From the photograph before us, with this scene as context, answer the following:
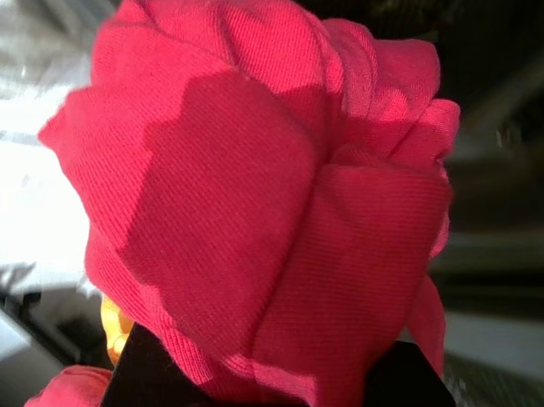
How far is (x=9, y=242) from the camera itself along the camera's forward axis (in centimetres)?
76.5

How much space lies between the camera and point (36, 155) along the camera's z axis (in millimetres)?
801

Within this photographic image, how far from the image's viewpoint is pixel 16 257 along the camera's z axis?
2.495 ft

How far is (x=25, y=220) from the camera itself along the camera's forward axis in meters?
0.775

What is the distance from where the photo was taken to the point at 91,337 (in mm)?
736

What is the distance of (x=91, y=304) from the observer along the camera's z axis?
2.465 ft

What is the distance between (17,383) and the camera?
0.532 m

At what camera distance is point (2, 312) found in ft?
1.755

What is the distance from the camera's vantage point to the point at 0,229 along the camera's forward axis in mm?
769
